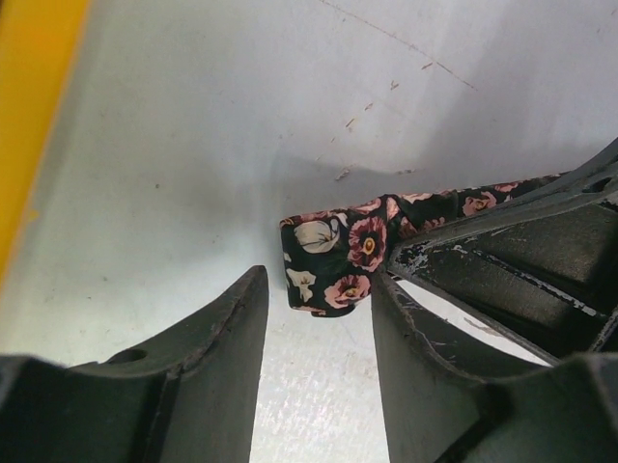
Less than 0.3 metres from the camera: is that where the point at (92, 192) is?
Answer: Yes
Can you see whether the point at (2, 102) or the point at (437, 103) is farther from the camera?
Answer: The point at (437, 103)
Need depth of the point at (440, 24) from the camera. [metres]
Answer: 0.180 metres
How far is the point at (437, 103) located from the point at (92, 192) in metres?
Answer: 0.146 metres
Tell me if the point at (552, 22) is nearer to the camera than 0.39 metres.
Answer: Yes
I want to know how far the point at (176, 384) is from the camera. [metres]
Answer: 0.062 metres
